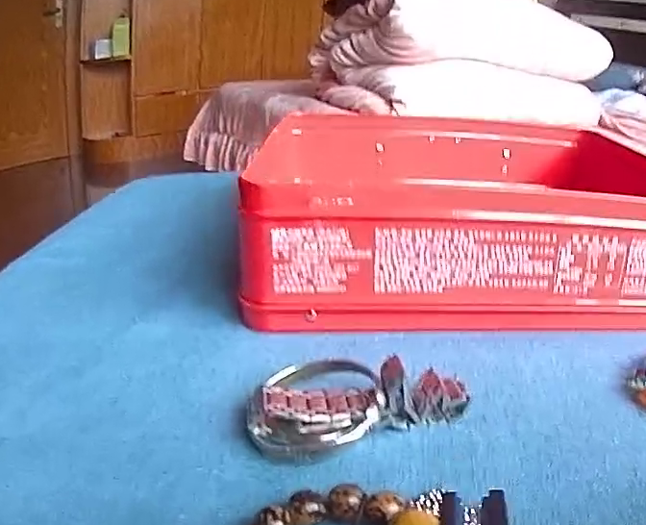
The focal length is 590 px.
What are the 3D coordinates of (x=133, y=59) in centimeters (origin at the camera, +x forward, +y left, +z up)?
(312.9, 112.3, 116.4)

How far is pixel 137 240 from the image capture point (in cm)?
38.5

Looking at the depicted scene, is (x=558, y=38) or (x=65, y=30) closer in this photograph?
(x=558, y=38)

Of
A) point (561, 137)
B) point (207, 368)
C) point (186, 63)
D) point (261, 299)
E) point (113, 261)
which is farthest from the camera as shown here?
point (186, 63)

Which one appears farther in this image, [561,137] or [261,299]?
[561,137]

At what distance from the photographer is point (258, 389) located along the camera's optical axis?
20.0 cm

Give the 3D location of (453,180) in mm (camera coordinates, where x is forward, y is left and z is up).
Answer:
(456, -100, 66)

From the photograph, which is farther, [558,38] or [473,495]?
[558,38]

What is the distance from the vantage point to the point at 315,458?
178 mm

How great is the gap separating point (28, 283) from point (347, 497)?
0.858 feet

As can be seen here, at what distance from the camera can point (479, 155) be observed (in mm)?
450

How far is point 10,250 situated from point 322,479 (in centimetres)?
226.5

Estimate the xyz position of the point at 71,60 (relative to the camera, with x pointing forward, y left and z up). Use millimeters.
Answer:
(3363, 1639, 1298)

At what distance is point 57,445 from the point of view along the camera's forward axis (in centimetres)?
18.9

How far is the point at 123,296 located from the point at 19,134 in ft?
12.266

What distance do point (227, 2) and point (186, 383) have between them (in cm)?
342.5

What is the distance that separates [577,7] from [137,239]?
332.8cm

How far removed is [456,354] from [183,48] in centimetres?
336.9

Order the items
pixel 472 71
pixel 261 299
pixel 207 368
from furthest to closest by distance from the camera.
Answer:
pixel 472 71
pixel 261 299
pixel 207 368

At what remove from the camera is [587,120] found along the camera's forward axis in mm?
1391

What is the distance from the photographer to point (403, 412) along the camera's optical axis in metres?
0.192

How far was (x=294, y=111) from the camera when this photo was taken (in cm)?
154.8

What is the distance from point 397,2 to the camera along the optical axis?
3.700ft
